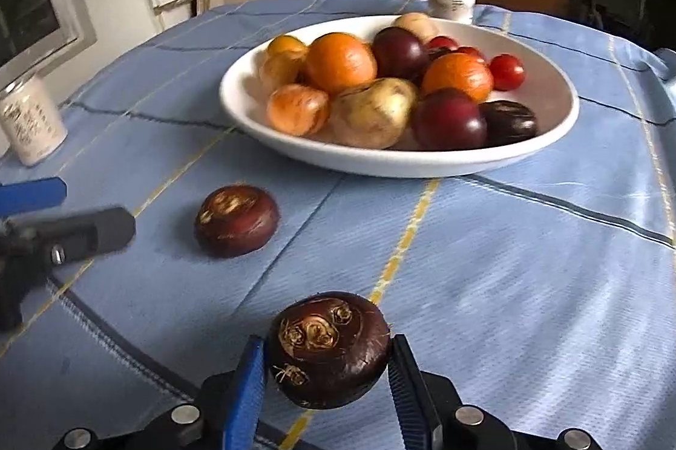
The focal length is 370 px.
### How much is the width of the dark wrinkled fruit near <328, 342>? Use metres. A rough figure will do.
~0.04 m.

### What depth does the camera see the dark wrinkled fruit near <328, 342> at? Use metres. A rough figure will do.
~0.11 m.

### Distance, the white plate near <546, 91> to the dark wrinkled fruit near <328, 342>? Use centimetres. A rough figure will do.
~25 cm.

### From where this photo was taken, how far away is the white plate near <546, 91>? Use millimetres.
~224 mm.

